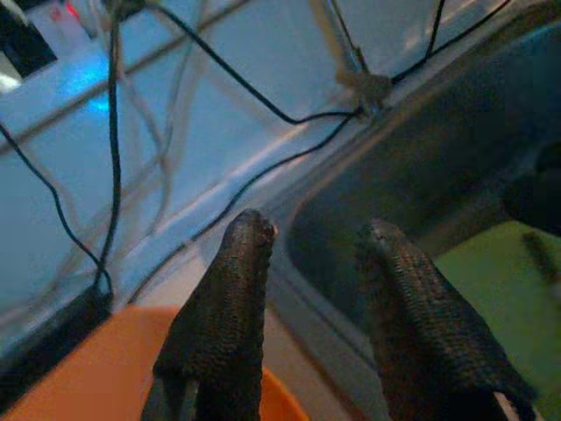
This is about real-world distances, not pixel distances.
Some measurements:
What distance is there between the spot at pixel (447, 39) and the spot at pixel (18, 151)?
Close to 562 mm.

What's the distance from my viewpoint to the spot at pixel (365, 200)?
Estimated at 410 mm.

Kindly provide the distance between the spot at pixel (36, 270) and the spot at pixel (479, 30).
I'd say 643 mm.

